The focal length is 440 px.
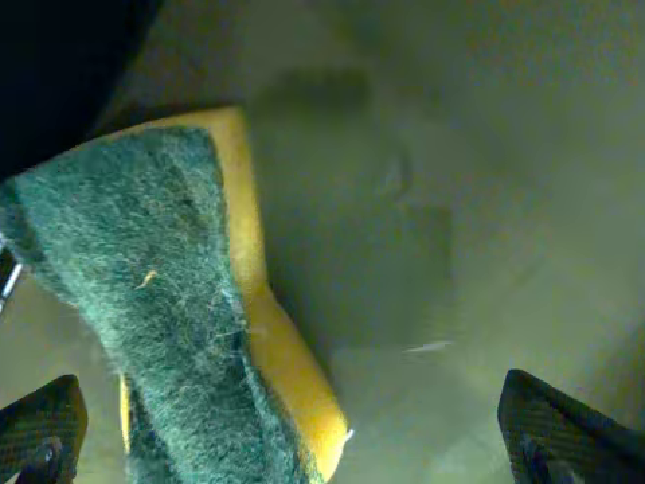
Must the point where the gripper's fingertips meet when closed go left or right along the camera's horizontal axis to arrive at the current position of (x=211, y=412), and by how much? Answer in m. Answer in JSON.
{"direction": "left", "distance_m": 0.020}

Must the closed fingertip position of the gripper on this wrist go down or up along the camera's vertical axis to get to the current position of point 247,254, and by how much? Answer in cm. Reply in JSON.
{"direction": "up", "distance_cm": 3.1}

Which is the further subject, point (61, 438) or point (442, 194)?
point (442, 194)

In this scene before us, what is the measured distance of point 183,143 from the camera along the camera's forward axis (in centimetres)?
9.1

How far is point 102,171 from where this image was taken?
0.303 ft

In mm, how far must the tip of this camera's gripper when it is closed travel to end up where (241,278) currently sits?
30

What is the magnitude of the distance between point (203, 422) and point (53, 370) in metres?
0.055

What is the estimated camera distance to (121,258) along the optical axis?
97mm

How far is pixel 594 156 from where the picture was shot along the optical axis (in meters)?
0.114

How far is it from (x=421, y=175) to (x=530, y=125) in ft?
0.096

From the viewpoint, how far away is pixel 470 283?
121 mm

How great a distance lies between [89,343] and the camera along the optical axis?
121 millimetres

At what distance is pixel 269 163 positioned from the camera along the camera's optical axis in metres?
0.113

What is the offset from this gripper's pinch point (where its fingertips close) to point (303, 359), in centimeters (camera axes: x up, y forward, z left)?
(0.2, 2.3, -0.1)

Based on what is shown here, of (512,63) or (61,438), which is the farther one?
(512,63)

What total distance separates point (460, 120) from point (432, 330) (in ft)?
0.186

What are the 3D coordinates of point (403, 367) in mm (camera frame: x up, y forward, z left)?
(-36, 127, -23)

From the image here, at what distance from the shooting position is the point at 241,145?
108mm

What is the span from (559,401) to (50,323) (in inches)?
4.97

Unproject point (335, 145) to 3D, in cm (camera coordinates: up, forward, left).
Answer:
(2.5, 11.2, -0.3)

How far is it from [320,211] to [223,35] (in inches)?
1.97

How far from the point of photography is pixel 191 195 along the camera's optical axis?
0.094 meters

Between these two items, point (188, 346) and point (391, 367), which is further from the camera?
point (391, 367)

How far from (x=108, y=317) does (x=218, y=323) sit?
0.087 ft

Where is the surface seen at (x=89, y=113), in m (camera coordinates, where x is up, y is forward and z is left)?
(0.033, 0.107, 0.059)
